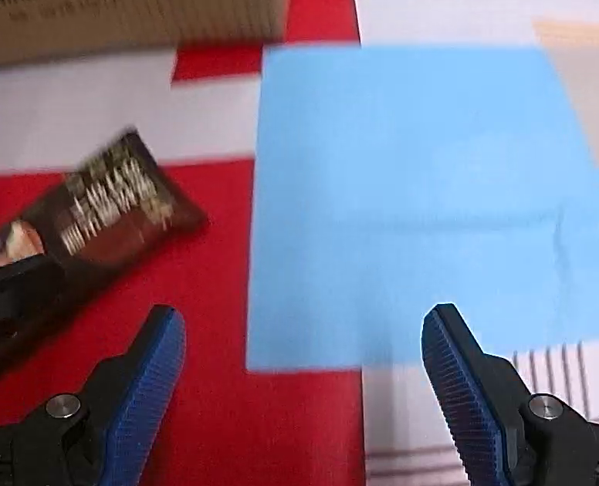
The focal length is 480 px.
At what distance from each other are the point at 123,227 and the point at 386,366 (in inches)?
4.21

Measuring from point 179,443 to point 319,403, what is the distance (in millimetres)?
50

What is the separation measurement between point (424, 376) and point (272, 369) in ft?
0.168

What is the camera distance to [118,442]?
0.257 feet

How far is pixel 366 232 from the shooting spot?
0.586ft

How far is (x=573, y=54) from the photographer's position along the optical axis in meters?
0.212

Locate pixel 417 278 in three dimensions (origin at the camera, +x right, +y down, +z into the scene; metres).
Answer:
(0.043, 0.013, 0.169)

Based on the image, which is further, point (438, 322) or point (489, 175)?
point (489, 175)

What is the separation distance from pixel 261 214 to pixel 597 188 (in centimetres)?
14.4

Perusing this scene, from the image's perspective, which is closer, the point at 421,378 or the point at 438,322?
the point at 438,322

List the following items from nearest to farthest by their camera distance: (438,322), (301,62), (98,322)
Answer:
1. (438,322)
2. (98,322)
3. (301,62)

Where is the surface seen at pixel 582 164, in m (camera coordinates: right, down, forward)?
(0.126, -0.031, 0.183)

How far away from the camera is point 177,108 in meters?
0.214

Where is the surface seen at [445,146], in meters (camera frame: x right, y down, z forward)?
(0.062, -0.040, 0.192)

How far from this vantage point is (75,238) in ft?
0.556

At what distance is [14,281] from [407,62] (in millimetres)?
193

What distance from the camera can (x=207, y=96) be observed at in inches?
8.50

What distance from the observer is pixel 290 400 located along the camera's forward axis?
154 mm

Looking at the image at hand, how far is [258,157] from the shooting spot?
19.8 centimetres

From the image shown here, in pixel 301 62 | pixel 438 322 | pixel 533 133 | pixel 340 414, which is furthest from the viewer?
pixel 301 62

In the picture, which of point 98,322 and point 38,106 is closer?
point 98,322

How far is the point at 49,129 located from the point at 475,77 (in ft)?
0.710

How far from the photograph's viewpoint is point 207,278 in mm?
176
